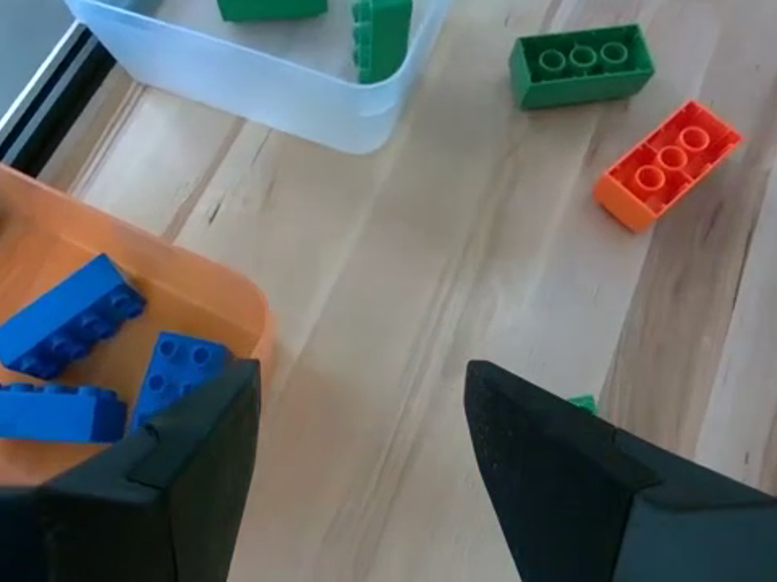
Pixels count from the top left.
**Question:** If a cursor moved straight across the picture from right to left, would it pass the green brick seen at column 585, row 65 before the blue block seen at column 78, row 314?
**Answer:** Yes.

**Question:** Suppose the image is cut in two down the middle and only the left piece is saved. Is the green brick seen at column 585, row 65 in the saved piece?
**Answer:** No.

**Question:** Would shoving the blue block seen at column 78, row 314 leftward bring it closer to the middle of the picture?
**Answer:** No.

